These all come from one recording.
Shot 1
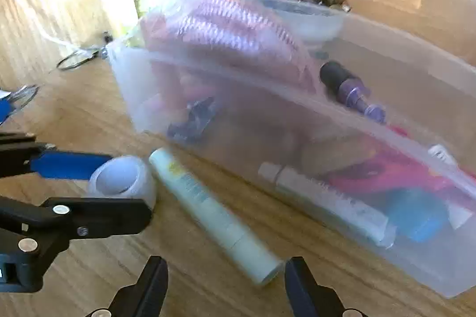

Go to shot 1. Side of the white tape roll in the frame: left.
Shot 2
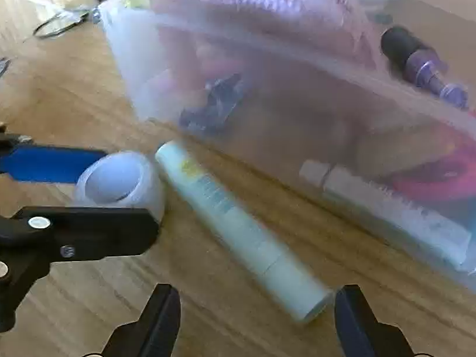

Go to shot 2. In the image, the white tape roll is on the left.
